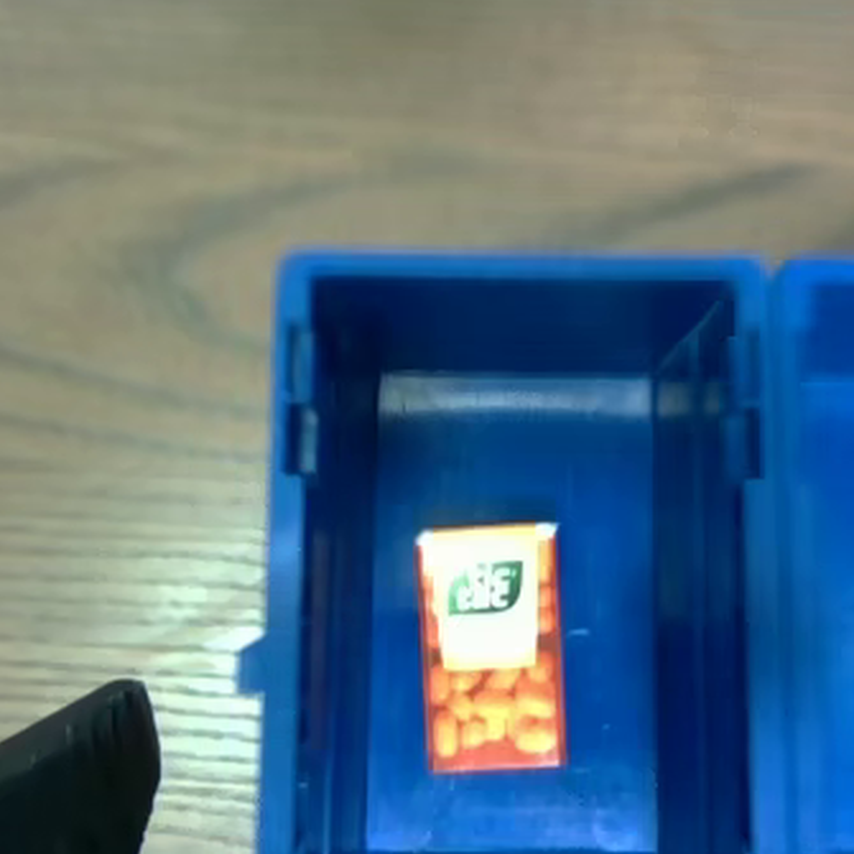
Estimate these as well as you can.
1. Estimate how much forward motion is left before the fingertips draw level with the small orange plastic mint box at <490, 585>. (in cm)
10.4
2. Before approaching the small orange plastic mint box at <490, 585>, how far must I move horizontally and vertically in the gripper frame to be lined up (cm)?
left by 0.9, down by 5.6
